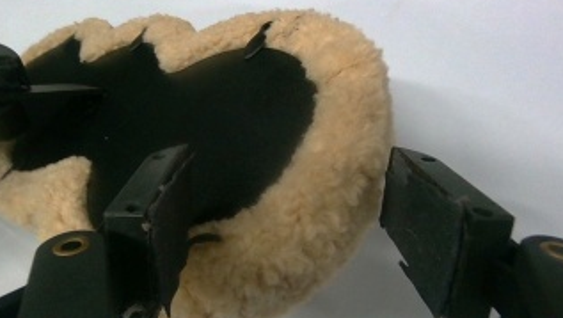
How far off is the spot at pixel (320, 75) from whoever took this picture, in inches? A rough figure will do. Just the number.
5
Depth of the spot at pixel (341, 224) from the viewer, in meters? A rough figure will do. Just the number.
0.11
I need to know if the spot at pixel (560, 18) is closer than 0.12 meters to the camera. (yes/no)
No
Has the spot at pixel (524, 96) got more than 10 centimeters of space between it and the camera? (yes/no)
Yes
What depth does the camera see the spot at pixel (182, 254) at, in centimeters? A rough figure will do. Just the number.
8
